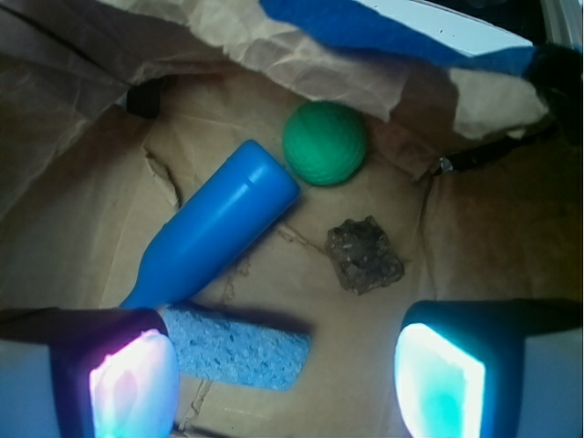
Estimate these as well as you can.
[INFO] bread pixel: Bread not visible
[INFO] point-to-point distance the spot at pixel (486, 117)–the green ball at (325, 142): 0.088 m
